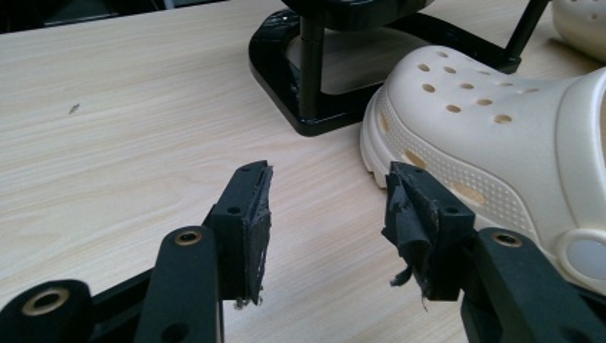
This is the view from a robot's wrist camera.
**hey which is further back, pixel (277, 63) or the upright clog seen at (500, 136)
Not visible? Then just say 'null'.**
pixel (277, 63)

